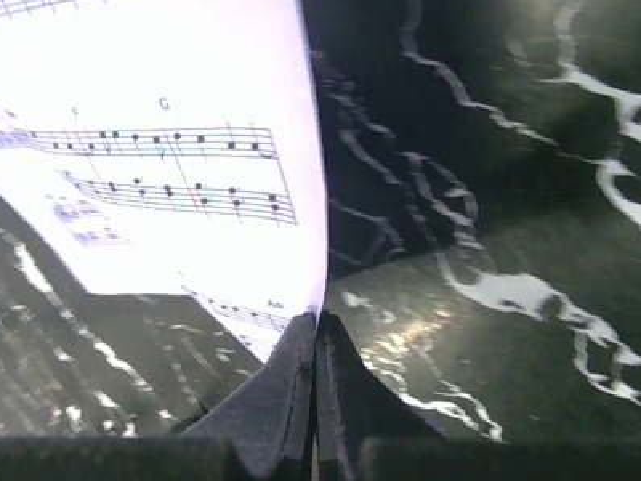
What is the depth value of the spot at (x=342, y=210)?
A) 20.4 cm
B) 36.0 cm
A
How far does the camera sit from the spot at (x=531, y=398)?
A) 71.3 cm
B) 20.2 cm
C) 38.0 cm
B
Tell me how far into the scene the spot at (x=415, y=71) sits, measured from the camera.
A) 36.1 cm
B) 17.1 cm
B
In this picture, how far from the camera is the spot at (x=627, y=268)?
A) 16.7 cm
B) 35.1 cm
A
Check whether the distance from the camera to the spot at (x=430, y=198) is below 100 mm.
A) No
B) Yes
A
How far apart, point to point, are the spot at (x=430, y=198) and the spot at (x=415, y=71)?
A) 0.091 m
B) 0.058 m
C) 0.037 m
C
